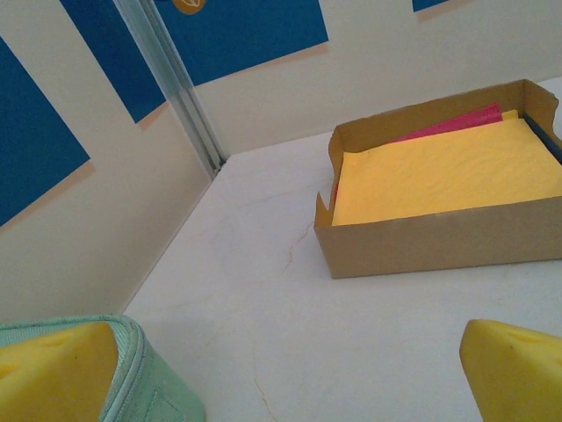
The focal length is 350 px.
The green pouch at 132,387 — depth (inches)?
=> 6.9 inches
Tell me the distance from the viewpoint to the spot at 63,266. Use inches.
=> 15.2 inches
Could you check if the spot at 264,134 is closer to the camera than 20 inches?
=> nope
For the spot at 111,320 and the spot at 137,369, whose distance to the camera is larger?
=> the spot at 111,320
